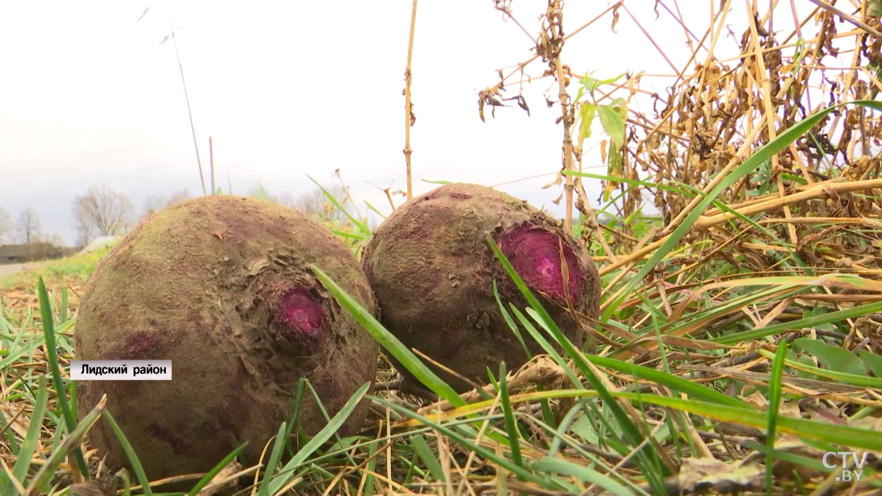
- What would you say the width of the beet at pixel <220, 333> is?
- 0.111m.
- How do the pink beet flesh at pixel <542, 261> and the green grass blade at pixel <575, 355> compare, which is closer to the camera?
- The green grass blade.
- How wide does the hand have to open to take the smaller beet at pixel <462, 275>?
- 0.109m.
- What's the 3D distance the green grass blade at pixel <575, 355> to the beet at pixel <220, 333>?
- 0.158m.
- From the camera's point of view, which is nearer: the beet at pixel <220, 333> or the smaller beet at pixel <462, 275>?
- The beet.
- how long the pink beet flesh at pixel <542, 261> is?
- 0.052m.
